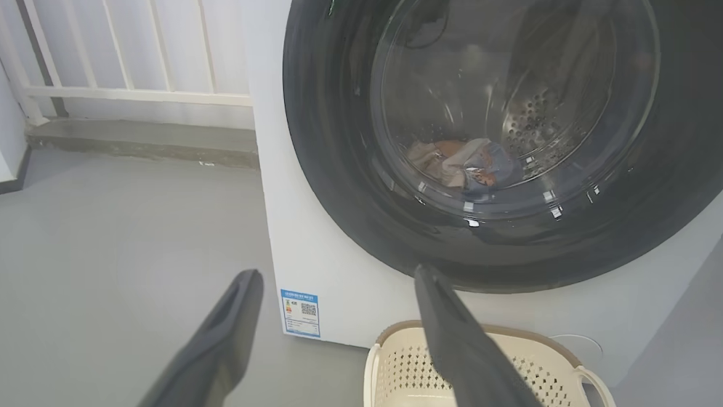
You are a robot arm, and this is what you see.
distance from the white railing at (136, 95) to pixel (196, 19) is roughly 38.9 cm
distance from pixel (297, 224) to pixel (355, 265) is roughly 11.8 cm
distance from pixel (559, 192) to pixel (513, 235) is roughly 8.1 cm
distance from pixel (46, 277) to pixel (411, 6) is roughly 89.1 cm
